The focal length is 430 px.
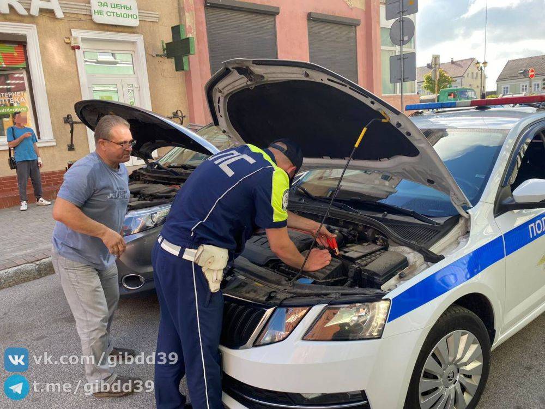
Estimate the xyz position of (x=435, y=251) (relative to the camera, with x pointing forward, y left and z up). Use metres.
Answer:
(2.27, -0.86, -0.25)

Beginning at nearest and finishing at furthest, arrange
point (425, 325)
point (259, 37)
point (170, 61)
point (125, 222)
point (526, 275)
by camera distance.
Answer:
point (425, 325) < point (526, 275) < point (125, 222) < point (170, 61) < point (259, 37)

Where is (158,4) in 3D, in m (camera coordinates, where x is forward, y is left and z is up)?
(10.08, 2.67, 4.69)

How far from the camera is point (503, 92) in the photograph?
73.4 meters

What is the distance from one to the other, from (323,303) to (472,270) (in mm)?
851

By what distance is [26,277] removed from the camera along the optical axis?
15.9 ft

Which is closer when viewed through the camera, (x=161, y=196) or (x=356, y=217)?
(x=356, y=217)

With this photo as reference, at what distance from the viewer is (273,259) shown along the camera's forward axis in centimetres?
250

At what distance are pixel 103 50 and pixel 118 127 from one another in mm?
8017

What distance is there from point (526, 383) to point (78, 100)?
918 centimetres

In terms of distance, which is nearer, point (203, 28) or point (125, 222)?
point (125, 222)

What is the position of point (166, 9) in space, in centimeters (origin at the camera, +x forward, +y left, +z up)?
(1026, 253, 464)

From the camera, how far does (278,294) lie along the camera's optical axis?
210 centimetres

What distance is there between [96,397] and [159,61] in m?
8.99

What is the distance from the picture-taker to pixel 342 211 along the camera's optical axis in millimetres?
2766

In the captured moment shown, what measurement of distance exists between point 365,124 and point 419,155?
0.37m

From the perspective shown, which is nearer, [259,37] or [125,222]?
[125,222]

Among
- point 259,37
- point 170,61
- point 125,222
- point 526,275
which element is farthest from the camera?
point 259,37

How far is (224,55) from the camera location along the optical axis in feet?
38.2

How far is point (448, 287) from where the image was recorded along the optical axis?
2094 mm

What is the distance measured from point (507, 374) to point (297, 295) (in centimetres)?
164

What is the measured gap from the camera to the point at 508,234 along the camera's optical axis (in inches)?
97.6

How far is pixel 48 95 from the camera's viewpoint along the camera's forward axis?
345 inches
